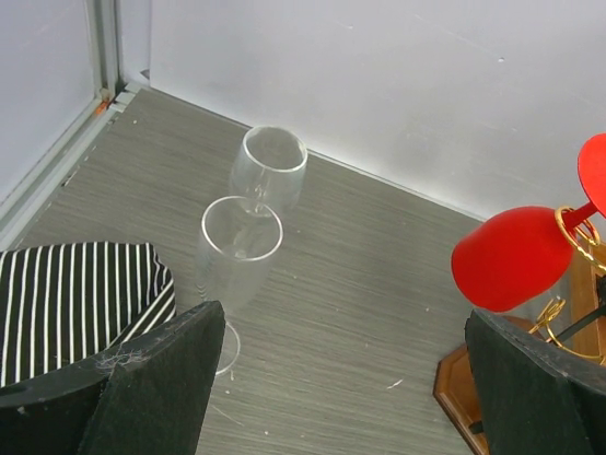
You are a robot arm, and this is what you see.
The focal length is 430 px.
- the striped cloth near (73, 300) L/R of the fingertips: left
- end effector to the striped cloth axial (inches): 5.5
